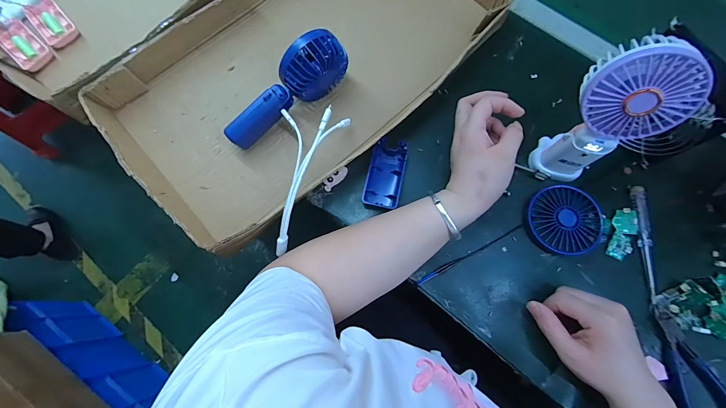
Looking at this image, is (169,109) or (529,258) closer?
(529,258)

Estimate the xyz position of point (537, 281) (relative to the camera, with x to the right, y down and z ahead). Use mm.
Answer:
(209, 94, 395)

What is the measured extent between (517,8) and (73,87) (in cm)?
62.0

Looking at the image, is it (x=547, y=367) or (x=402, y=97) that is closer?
(x=547, y=367)

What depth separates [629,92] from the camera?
0.288 m

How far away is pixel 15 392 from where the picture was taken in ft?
1.848

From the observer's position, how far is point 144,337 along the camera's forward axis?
1059 mm

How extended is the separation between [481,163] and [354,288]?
18.8cm

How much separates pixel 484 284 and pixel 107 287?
1.242 m

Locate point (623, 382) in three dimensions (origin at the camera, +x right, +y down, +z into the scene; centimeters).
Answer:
(25.1, 17.2, 31.7)

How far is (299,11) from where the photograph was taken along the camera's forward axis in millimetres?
488

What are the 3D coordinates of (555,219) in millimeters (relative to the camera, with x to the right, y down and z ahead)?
(236, 19, 402)

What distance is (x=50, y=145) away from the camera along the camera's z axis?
3.890ft

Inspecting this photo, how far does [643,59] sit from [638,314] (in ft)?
0.941

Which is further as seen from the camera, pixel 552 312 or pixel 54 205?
pixel 54 205

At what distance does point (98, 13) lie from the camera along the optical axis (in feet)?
1.655

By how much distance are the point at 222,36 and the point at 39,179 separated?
123.8cm

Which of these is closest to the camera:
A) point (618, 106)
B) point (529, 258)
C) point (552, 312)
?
point (618, 106)

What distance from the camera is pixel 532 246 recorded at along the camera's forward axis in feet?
1.344

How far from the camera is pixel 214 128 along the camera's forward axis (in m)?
0.456

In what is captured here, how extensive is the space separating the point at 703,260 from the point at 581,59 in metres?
0.301

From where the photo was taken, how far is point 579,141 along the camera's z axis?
35.0 centimetres

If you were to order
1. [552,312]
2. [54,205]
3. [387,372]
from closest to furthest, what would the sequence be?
[387,372], [552,312], [54,205]
